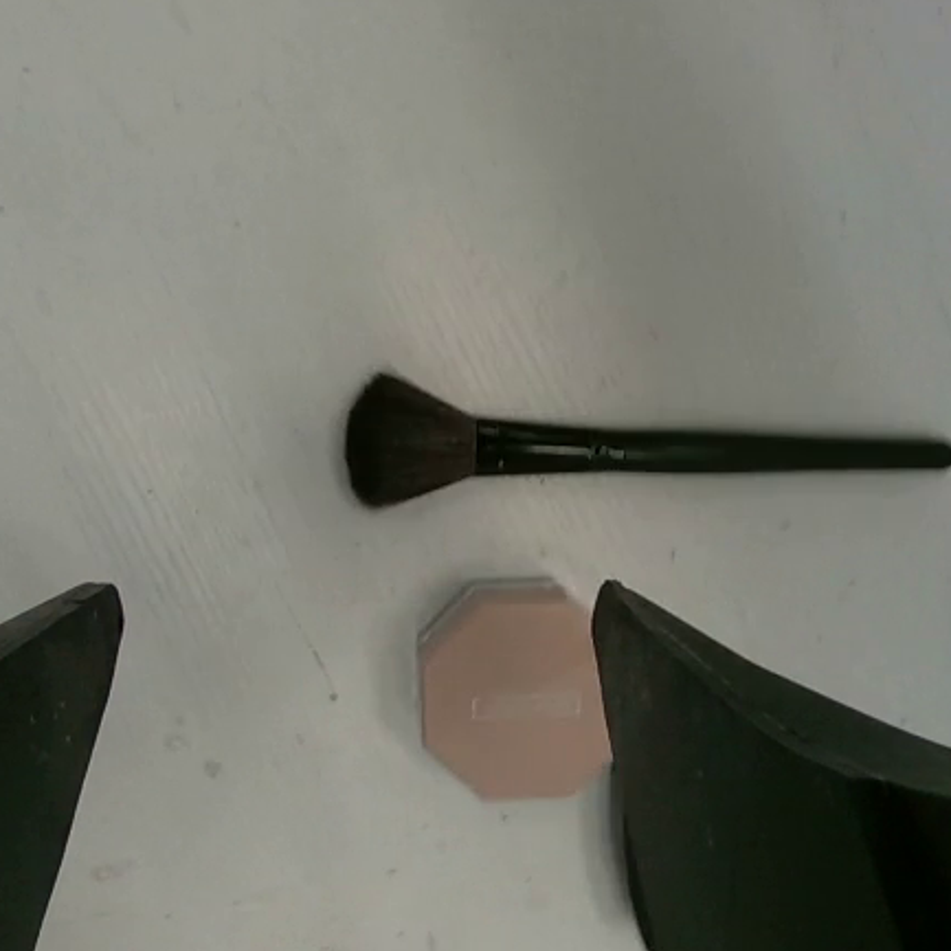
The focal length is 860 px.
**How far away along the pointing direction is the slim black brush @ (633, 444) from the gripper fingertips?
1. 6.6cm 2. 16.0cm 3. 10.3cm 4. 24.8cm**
3.

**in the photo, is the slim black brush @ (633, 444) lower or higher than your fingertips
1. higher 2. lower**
1.

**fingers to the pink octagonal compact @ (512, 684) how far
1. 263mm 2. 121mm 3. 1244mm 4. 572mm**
2.

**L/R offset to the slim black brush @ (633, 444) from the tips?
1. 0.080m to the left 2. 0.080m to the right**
2.

